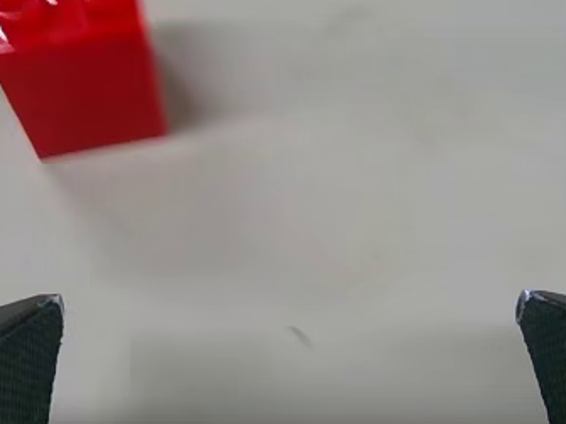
Input: From this vantage point, how far off is the red cube seen at (x=71, y=36) in cm? Just the number.
Output: 12.9
Input: How far into the scene is the spot at pixel (x=293, y=288), counting from the camera in cm? Just the number.
Output: 13.8
Input: Of the spot at pixel (x=43, y=313) and the spot at pixel (x=125, y=36), which sits deeper in the scene?
Output: spot at pixel (x=125, y=36)
Input: Depth-wise, how much farther is the spot at pixel (x=267, y=315) than the spot at pixel (x=14, y=382) in cm? Just the number.
Output: 5.7
